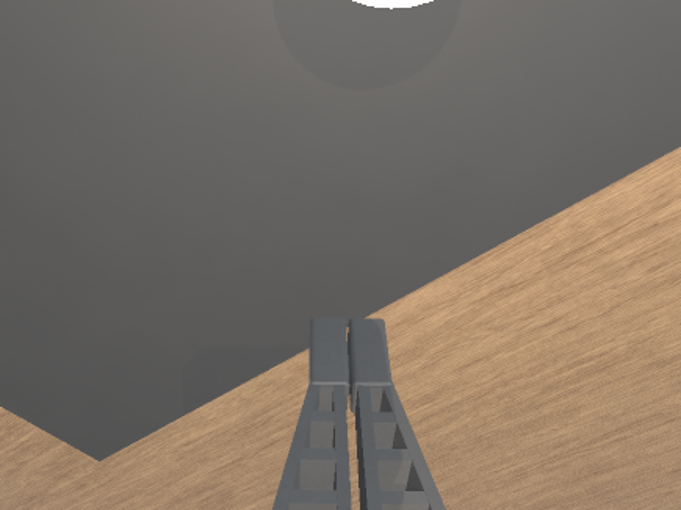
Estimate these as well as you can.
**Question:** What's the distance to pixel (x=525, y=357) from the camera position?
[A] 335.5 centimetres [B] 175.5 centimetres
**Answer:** [B] 175.5 centimetres

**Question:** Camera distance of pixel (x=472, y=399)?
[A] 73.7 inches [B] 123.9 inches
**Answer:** [A] 73.7 inches

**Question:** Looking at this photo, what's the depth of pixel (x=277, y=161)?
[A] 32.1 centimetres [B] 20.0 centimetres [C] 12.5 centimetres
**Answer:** [A] 32.1 centimetres

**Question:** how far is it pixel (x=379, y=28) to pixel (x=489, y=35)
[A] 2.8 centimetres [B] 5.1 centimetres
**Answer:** [B] 5.1 centimetres

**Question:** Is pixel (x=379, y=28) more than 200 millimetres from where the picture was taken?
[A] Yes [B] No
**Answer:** [A] Yes

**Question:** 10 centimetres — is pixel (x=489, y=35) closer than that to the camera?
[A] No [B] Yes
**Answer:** [A] No

